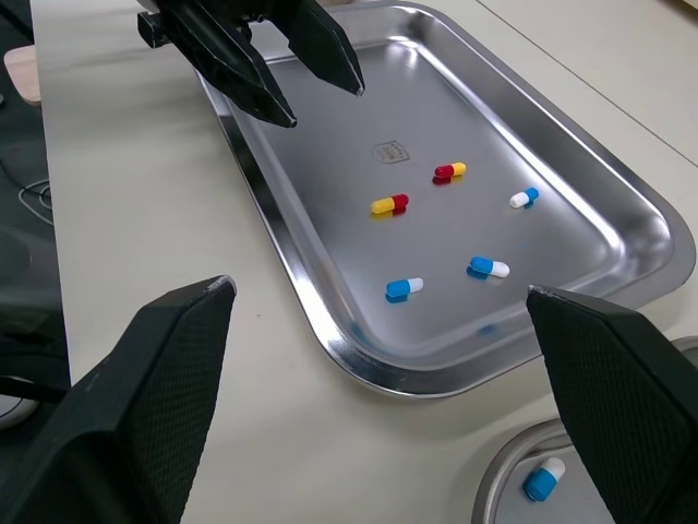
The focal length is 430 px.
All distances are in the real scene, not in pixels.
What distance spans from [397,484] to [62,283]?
0.18m

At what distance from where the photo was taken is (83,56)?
12.52 inches

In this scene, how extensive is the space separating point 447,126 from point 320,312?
18.5 centimetres

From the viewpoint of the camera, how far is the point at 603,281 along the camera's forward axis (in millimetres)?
223

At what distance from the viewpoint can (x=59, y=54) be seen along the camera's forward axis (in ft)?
1.05

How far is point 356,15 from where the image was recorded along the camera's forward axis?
1.103ft

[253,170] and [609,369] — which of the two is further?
[253,170]

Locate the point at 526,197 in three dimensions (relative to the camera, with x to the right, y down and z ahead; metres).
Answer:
(0.104, -0.040, 0.251)

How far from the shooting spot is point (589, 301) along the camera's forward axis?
0.276 feet

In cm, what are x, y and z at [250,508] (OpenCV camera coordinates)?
(-3.7, 9.0, 15.5)

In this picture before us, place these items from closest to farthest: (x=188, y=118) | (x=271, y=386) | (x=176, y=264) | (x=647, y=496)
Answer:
(x=647, y=496) < (x=271, y=386) < (x=176, y=264) < (x=188, y=118)

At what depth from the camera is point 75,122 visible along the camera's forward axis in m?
0.28

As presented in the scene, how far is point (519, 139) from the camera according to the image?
28.9 cm

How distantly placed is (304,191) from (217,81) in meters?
0.08

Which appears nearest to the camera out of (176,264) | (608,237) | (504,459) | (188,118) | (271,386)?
(504,459)

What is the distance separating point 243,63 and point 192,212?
89 mm

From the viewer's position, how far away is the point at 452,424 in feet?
0.57

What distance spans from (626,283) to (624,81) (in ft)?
0.79

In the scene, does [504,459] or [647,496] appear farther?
[504,459]

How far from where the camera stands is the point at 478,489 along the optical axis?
0.530 feet

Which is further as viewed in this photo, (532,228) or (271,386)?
(532,228)

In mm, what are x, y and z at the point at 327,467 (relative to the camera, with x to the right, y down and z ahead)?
(-9, 79, 164)

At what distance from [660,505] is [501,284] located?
0.17m
